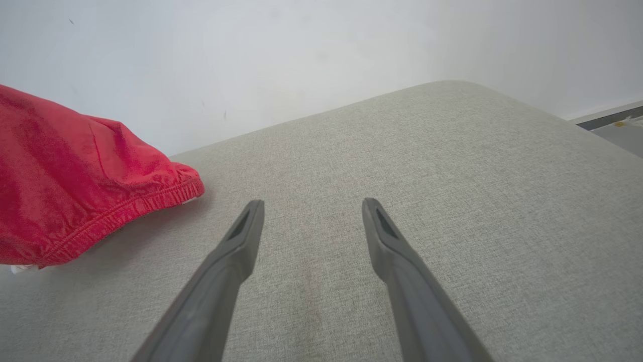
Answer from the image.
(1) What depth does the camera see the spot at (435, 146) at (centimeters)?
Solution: 26.2 cm
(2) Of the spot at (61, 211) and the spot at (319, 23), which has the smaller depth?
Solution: the spot at (61, 211)
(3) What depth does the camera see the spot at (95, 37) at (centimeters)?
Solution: 43.9 cm
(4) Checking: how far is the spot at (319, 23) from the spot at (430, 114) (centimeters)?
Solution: 32.1 cm
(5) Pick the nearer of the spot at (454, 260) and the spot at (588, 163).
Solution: the spot at (454, 260)
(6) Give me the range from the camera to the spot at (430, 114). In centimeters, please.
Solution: 31.9 cm
